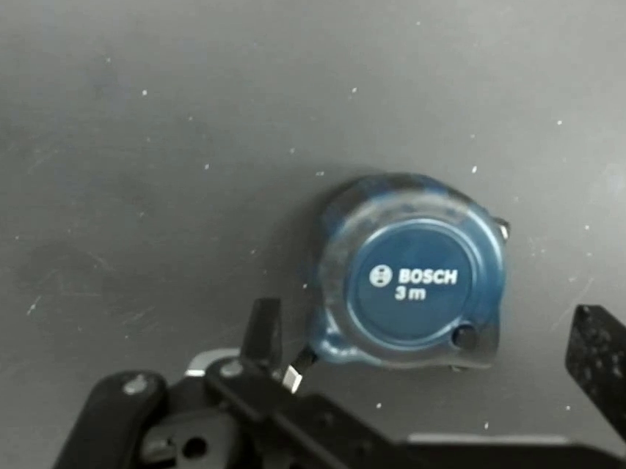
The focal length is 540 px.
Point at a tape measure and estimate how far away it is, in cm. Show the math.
Pixel: (407, 283)
Edges: (402, 367), (417, 175)
Span in the image = √((417 − 402)² + (367 − 175)²) = 193 px
Real span ≈ 5.8 cm
Depth = focal length × real span ÷ span in the image = 540 × 5.8 ÷ 193 = 16.2 cm
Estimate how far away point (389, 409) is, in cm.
20.9
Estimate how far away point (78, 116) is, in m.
0.169
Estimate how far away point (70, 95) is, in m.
0.167
